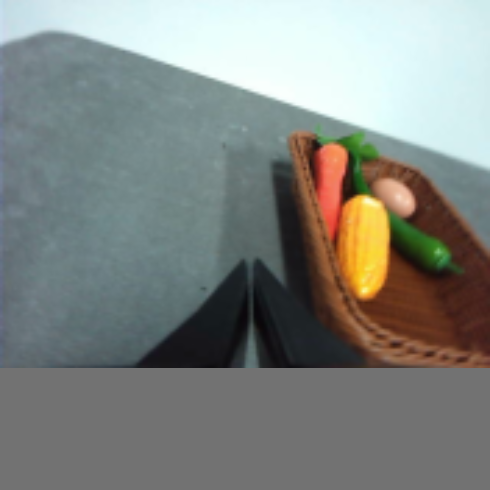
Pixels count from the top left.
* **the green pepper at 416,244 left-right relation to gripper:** right
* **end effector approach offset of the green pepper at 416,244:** 0.213 m
